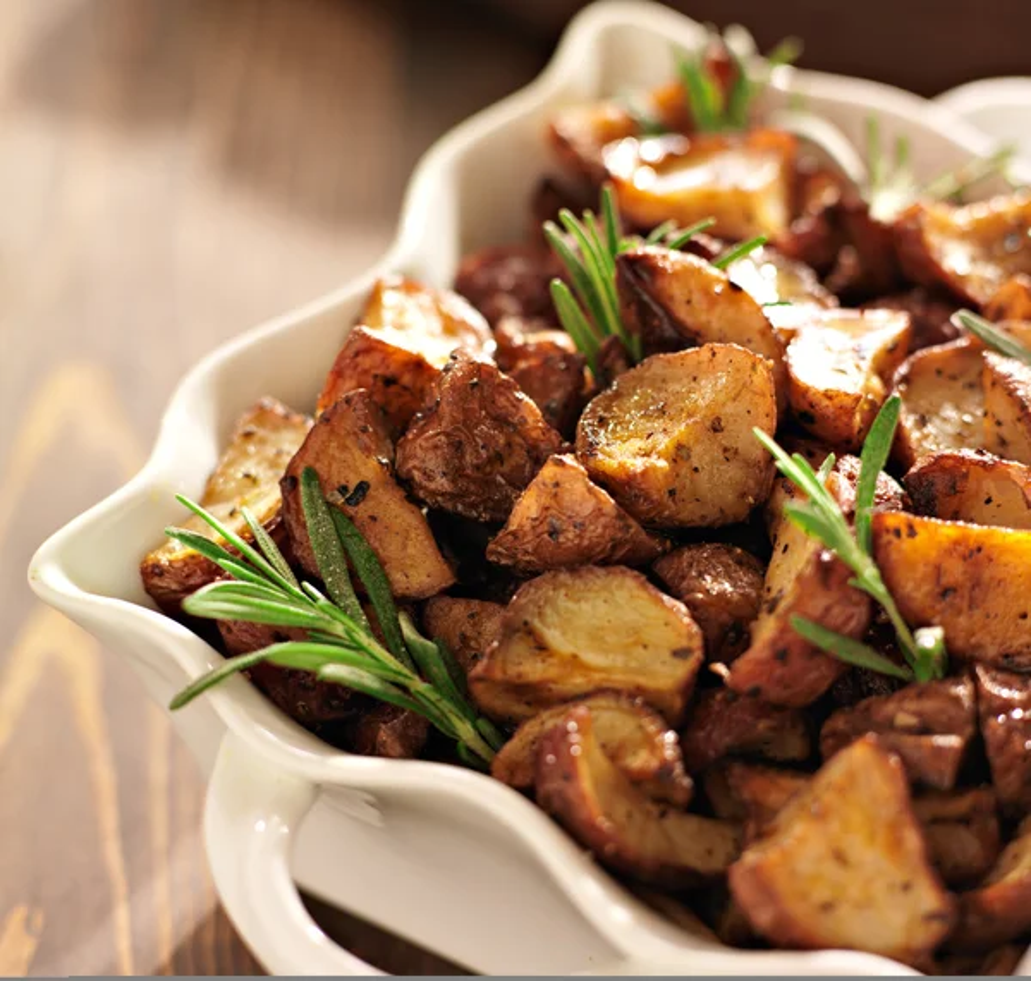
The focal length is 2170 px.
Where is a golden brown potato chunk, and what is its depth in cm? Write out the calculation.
Pixel: (590, 645)
Endpoints: (476, 665), (700, 631)
Apparent size = √((700 − 476)² + (665 − 631)²) = 227 px
Real size ≈ 3.3 cm
Depth = focal length × real size ÷ apparent size = 2170 × 3.3 ÷ 227 = 31.5 cm
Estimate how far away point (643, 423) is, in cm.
34.2
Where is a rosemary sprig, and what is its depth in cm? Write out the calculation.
Pixel: (334, 622)
Endpoints: (179, 499), (502, 739)
Apparent size = √((502 − 179)² + (739 − 499)²) = 402 px
Real size ≈ 6.0 cm
Depth = focal length × real size ÷ apparent size = 2170 × 6.0 ÷ 402 = 32.4 cm
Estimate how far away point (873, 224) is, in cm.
42.7
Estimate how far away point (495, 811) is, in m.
0.307
